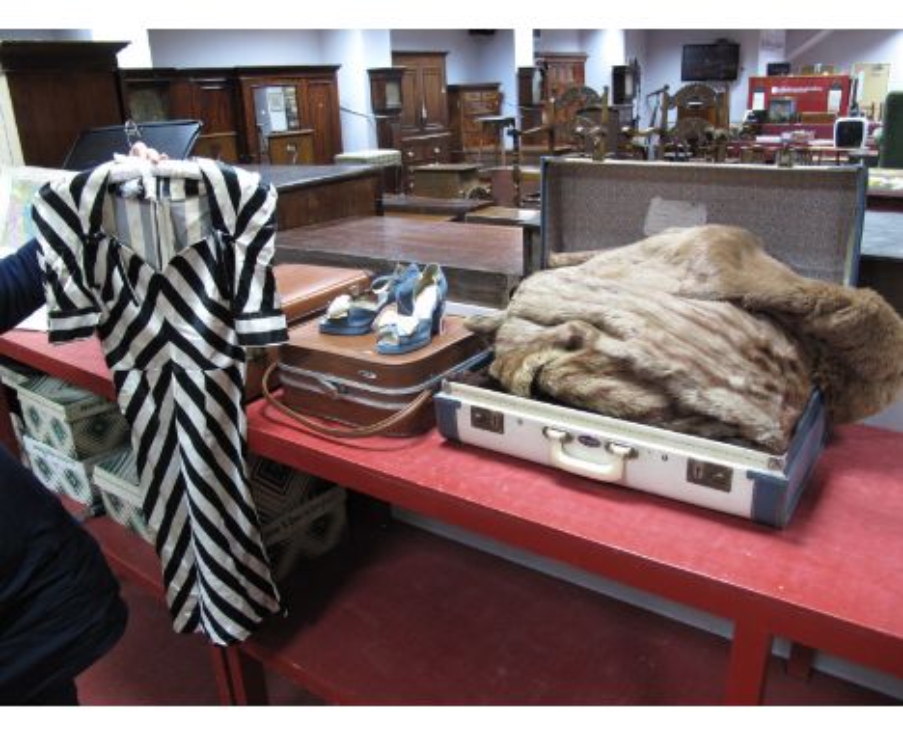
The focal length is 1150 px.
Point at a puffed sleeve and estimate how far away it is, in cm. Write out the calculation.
Pixel: (64, 263)
Edges: (53, 182), (74, 338)
Size in pixels = √((74 − 53)² + (338 − 182)²) = 157 px
Real size ≈ 26.8 cm
Depth = focal length × real size ÷ size in pixels = 1150 × 26.8 ÷ 157 = 196.3 cm
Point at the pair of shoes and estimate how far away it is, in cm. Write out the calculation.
Pixel: (365, 303)
Edges: (321, 330), (417, 267)
Size in pixels = √((417 − 321)² + (330 − 267)²) = 115 px
Real size ≈ 21.2 cm
Depth = focal length × real size ÷ size in pixels = 1150 × 21.2 ÷ 115 = 212.0 cm
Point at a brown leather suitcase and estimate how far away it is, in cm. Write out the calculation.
Pixel: (371, 379)
Edges: (271, 398), (487, 357)
Size in pixels = √((487 − 271)² + (398 − 357)²) = 220 px
Real size ≈ 38.1 cm
Depth = focal length × real size ÷ size in pixels = 1150 × 38.1 ÷ 220 = 199.2 cm
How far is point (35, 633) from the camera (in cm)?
194.3
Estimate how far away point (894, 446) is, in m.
1.902
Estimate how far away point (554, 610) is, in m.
2.387
